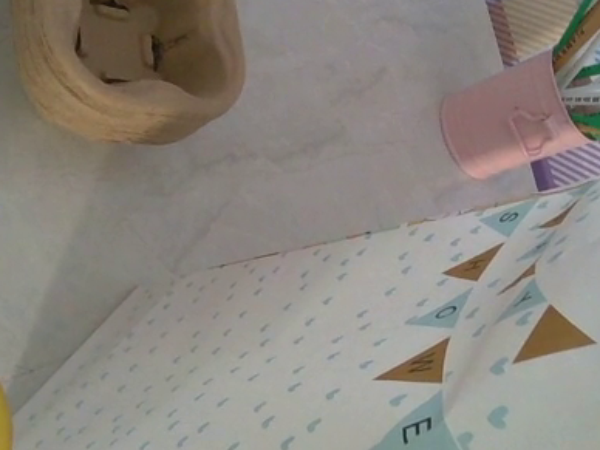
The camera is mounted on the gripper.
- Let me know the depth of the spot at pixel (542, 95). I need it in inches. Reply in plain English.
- Seen from the camera, the spot at pixel (542, 95) lies at a depth of 20.2 inches.
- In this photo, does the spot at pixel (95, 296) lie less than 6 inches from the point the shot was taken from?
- nope
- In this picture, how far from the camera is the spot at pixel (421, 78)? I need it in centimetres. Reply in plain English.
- The distance from the camera to the spot at pixel (421, 78) is 58.4 centimetres.
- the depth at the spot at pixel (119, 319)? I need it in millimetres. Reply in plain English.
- The distance between the lens and the spot at pixel (119, 319) is 304 millimetres.
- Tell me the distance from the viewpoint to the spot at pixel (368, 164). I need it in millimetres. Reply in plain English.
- Seen from the camera, the spot at pixel (368, 164) lies at a depth of 495 millimetres.
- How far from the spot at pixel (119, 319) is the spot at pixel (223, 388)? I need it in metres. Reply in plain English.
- Going straight from the spot at pixel (223, 388) to the spot at pixel (119, 319) covers 0.143 metres.
